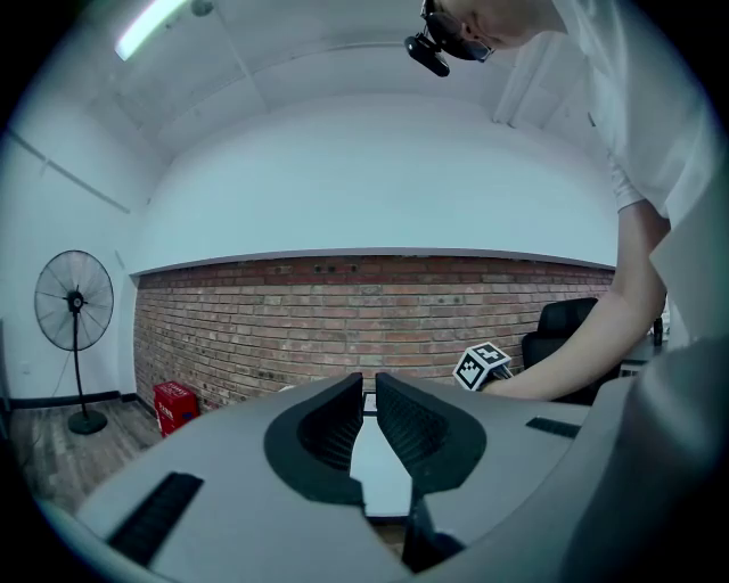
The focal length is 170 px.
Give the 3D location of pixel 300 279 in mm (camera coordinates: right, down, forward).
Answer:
(-352, -57, 887)

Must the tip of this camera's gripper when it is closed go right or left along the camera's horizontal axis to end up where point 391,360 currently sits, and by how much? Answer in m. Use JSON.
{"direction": "right", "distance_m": 0.113}

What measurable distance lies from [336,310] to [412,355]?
433mm

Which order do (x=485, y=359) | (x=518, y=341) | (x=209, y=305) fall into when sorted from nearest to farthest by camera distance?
(x=485, y=359), (x=518, y=341), (x=209, y=305)

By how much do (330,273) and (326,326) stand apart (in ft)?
0.885

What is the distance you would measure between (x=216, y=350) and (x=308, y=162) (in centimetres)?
127.2

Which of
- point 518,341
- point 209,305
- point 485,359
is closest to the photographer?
point 485,359

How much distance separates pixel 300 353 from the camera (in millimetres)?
809

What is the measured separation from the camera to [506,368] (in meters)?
0.253

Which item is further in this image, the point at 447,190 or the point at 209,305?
the point at 209,305

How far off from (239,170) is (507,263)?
1858mm

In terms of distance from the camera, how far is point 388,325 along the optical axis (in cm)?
81.5

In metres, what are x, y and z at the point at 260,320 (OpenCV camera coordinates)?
(-0.580, 0.168, 0.854)

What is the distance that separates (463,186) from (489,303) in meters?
0.655

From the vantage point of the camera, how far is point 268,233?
2.589 ft

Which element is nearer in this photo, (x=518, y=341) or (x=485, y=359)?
(x=485, y=359)

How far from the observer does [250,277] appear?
90.9cm

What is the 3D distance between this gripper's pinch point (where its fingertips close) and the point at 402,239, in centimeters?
71.3

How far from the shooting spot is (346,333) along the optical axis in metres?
0.818

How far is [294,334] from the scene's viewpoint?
83.0 centimetres

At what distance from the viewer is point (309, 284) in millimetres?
879

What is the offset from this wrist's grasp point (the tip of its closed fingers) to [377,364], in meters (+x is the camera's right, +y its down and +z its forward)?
(0.048, 0.303, 0.669)

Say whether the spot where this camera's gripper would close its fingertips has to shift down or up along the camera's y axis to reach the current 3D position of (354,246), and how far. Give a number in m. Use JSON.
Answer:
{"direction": "up", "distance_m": 0.248}

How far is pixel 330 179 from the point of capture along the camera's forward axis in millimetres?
829

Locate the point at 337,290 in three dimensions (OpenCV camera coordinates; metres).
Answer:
(-0.142, 0.004, 0.862)

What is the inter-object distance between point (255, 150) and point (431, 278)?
1.512m

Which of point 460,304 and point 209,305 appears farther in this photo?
point 209,305
